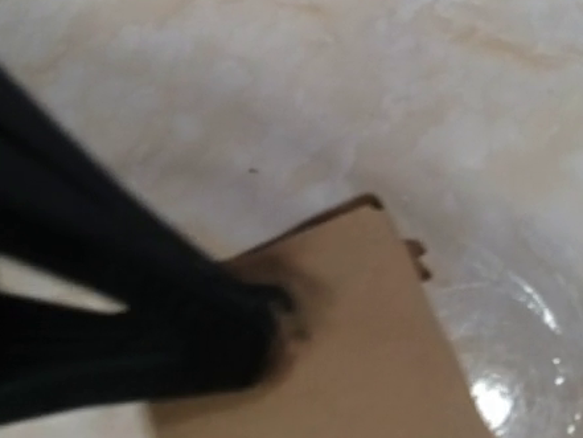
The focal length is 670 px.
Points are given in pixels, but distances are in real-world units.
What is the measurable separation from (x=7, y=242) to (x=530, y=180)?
0.20m

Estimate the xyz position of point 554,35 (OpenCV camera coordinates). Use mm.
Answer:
(112, -78, 269)

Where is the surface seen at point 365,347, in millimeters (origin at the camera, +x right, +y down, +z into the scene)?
(14, 24, 122)

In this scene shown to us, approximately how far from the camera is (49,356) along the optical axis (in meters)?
0.12

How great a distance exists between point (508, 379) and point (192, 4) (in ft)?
0.81

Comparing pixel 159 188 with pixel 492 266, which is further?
pixel 159 188

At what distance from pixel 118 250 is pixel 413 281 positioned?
0.06 meters

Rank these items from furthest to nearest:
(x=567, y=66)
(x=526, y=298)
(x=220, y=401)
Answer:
(x=567, y=66) > (x=526, y=298) > (x=220, y=401)

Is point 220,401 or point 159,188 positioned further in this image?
point 159,188

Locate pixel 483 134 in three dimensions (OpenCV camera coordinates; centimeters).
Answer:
(7.5, -3.3, 25.7)

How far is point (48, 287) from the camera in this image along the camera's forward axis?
0.929ft

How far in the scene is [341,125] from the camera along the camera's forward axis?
27.9 cm

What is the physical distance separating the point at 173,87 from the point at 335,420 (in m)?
0.23

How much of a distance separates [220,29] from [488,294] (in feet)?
0.63

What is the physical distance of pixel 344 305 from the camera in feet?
0.42

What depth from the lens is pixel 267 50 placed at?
0.31 metres

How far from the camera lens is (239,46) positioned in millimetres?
320

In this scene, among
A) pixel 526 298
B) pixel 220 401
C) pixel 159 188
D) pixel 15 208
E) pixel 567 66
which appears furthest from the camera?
pixel 159 188

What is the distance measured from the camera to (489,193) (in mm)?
244

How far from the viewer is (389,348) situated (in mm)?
121

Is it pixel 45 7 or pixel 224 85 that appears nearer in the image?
pixel 224 85

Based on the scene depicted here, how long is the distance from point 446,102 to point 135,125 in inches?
5.71

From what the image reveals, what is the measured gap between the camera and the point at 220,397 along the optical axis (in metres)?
0.13
